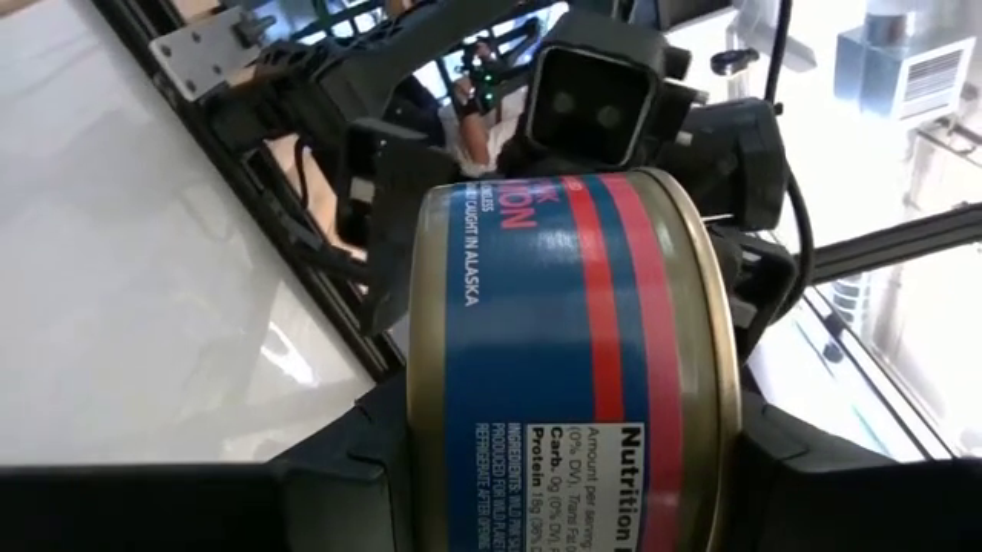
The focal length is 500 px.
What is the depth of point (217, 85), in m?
0.45
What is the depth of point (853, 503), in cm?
4.5
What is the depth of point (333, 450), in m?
0.06
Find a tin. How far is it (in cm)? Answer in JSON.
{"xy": [574, 376], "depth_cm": 6.7}
